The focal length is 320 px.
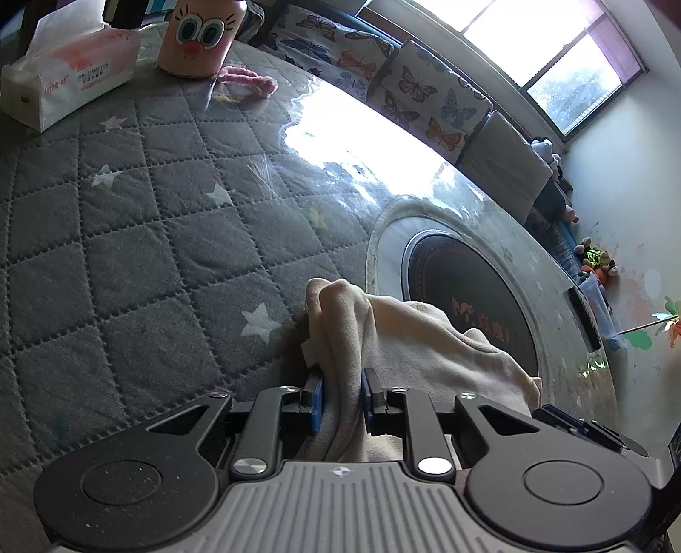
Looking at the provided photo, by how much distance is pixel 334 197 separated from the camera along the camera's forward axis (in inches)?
10.93

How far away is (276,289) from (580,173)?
290.0 centimetres

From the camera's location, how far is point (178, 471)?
0.175 feet

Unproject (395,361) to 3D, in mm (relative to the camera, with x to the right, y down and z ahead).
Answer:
(31, 38, 188)

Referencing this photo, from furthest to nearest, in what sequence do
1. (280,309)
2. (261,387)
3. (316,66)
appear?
(316,66) > (280,309) > (261,387)

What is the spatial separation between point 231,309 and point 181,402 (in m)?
0.060

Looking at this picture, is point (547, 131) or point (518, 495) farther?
point (547, 131)

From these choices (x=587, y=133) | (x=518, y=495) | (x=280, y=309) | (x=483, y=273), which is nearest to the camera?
(x=518, y=495)

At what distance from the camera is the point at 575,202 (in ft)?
6.431

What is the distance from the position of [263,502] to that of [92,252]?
0.168 m

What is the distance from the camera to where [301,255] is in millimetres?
221

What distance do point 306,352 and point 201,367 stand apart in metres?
0.055

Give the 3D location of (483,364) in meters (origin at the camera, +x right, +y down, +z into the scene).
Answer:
(0.112, 0.053, 0.233)

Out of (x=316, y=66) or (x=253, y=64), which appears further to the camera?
(x=316, y=66)

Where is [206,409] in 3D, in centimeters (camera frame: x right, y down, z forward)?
(-4.1, 3.3, 8.4)

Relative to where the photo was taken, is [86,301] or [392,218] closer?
[86,301]

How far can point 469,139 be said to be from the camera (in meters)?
1.581

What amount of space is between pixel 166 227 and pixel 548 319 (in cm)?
52.5

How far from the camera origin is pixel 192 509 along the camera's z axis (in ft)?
0.144

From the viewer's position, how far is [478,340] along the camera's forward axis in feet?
0.837

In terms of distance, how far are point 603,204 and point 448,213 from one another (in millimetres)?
2294

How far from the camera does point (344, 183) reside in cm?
29.8

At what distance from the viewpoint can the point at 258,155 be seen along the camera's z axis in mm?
251
